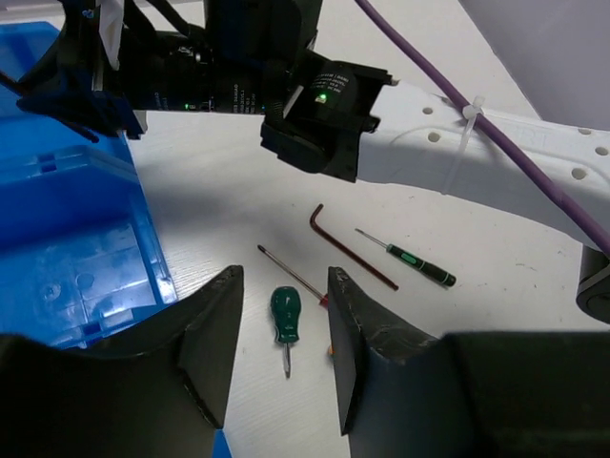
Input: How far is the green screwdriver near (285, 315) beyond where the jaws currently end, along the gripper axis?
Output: 0.105 m.
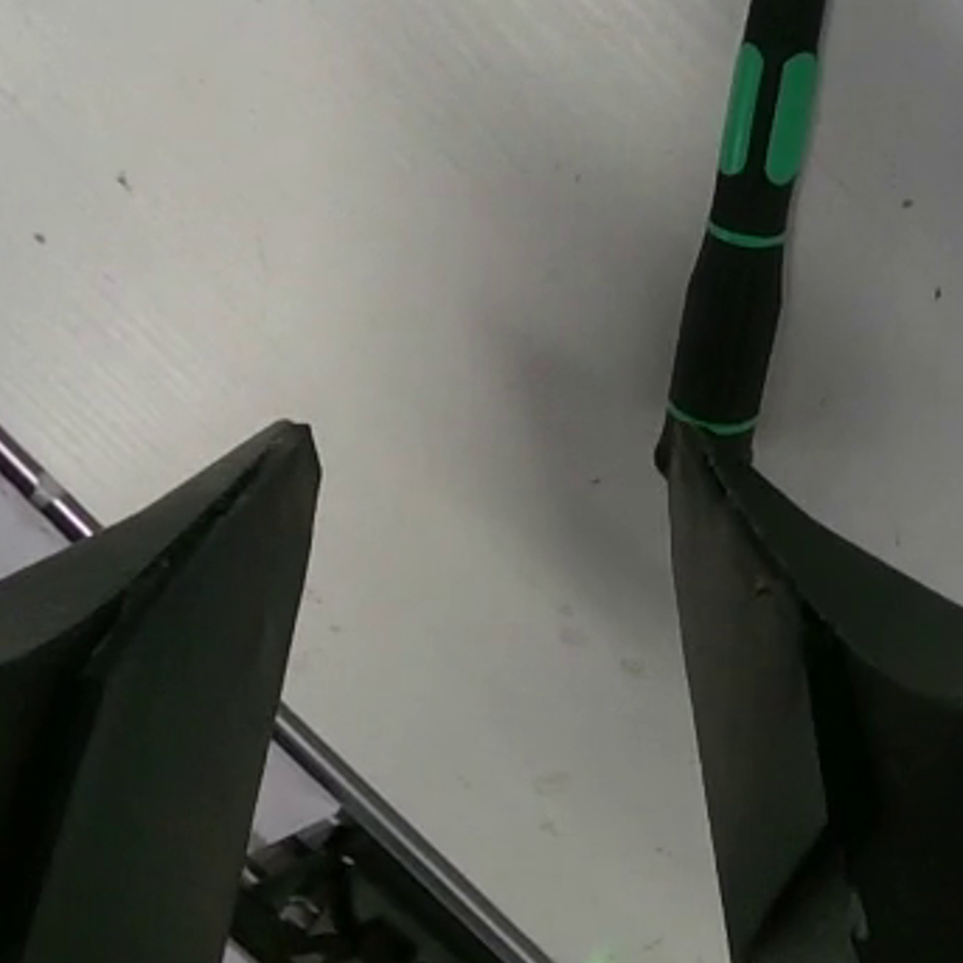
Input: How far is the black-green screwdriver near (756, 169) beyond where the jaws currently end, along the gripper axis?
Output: 0.047 m.
